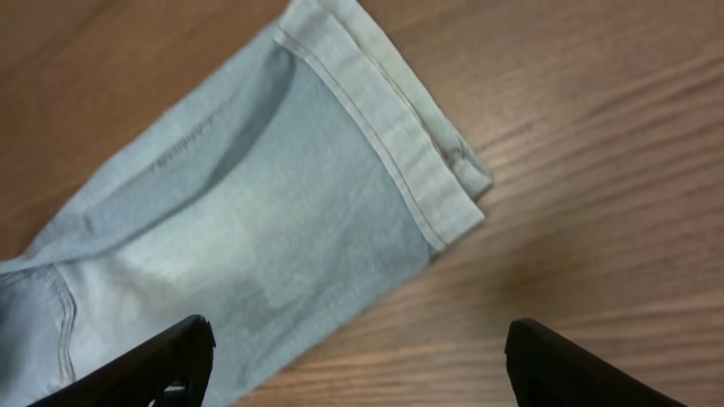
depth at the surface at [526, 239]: 223 mm
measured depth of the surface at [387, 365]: 251 mm
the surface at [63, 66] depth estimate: 381 mm
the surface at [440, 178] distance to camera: 242 mm
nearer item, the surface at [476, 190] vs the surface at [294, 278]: the surface at [476, 190]
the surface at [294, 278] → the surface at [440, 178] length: 132 mm
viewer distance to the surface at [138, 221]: 338 mm
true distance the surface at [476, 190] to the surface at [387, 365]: 133 mm
